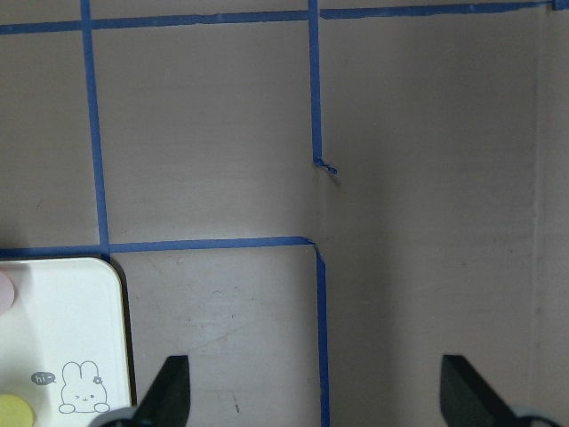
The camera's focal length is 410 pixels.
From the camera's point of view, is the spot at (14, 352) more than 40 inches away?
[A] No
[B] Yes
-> A
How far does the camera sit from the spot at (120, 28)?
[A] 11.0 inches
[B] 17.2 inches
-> B
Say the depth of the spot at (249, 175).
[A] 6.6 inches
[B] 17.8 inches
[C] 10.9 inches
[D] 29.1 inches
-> B
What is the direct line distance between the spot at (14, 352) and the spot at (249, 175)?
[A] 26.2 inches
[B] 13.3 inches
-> B
